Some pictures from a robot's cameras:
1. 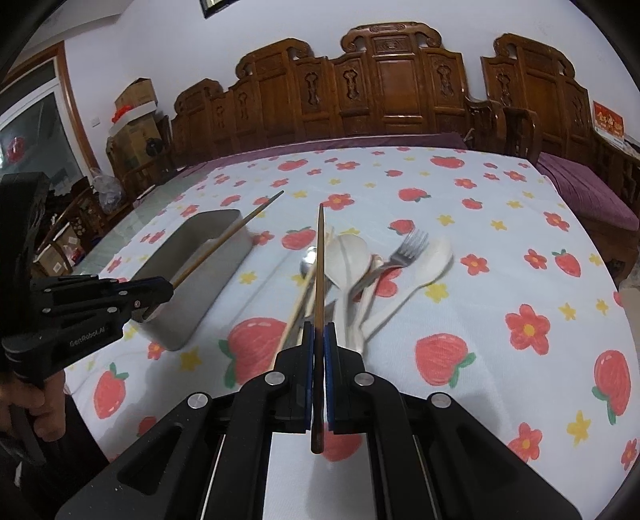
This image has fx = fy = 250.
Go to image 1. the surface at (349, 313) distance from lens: 23 cm
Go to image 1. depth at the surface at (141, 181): 147 cm
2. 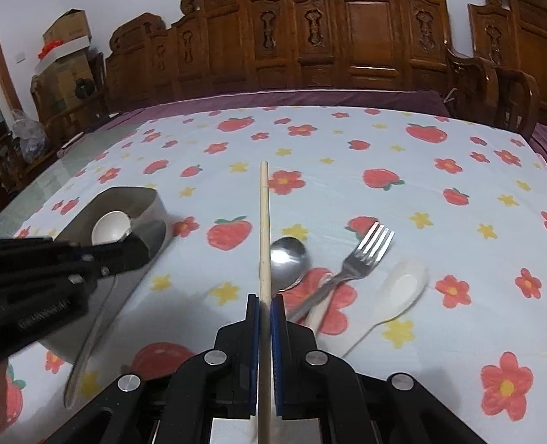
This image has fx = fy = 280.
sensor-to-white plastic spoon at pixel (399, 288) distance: 21 cm
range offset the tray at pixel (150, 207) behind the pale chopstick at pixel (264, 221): 10 cm
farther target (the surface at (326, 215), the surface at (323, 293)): the surface at (326, 215)
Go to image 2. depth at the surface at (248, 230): 30 cm
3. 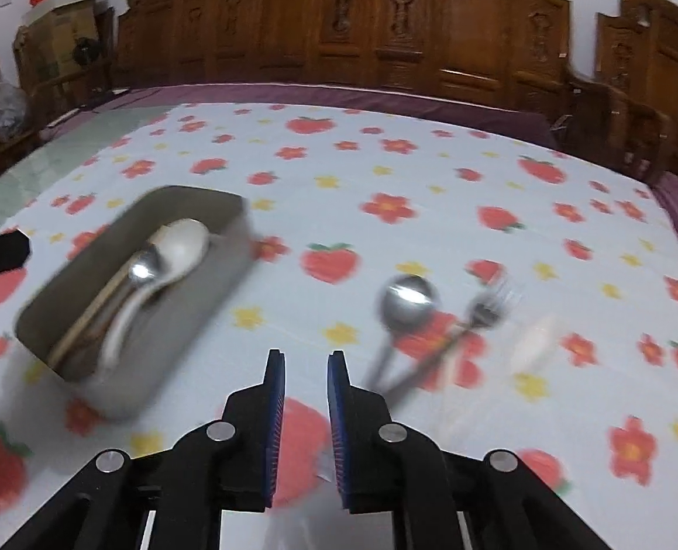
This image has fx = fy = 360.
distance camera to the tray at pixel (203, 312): 26 cm
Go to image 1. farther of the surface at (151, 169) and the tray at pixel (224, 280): the surface at (151, 169)
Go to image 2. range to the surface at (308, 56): 108 cm
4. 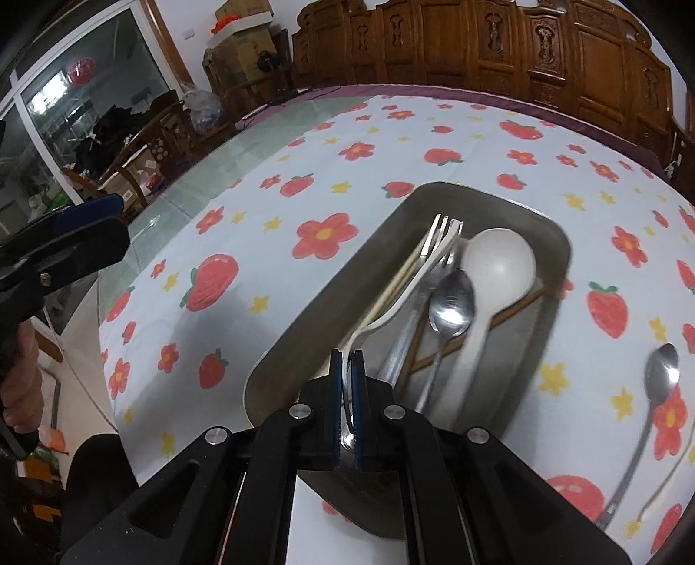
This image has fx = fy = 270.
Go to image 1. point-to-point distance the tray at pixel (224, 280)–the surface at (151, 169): 190 cm
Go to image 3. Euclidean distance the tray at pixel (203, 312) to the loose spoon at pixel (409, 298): 15 cm
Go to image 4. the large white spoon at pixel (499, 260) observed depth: 16 cm
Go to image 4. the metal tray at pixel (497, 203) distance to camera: 17 cm
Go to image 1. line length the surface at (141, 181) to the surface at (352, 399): 211 cm
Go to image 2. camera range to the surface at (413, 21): 81 cm
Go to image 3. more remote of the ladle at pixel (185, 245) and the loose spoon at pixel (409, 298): the ladle
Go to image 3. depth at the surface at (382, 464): 8 cm
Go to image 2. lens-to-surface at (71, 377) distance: 18 cm
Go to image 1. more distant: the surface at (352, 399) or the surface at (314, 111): the surface at (314, 111)
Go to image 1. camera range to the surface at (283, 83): 112 cm
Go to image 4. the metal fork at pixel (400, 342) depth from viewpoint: 17 cm
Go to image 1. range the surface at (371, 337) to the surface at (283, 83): 148 cm
